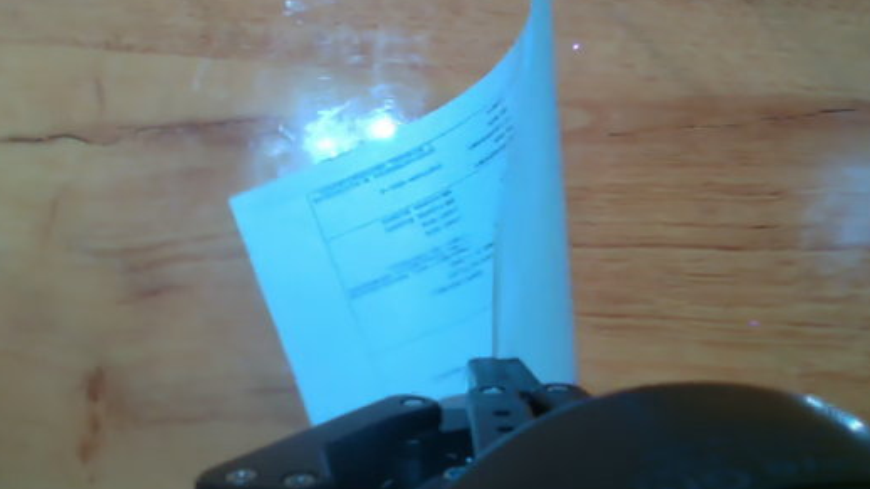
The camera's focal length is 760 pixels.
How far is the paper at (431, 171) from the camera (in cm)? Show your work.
Actual span ≈ 15.9 cm
Edge pixels: (269, 183), (557, 163)
Span in pixels = √((557 - 269)² + (183 - 163)²) = 289 px
Distance from the camera = focal length × actual span / span in pixels = 760 × 15.9 / 289 = 41.8 cm
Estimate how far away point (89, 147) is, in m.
0.435
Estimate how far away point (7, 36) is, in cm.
44.7
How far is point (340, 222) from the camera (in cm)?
42.0
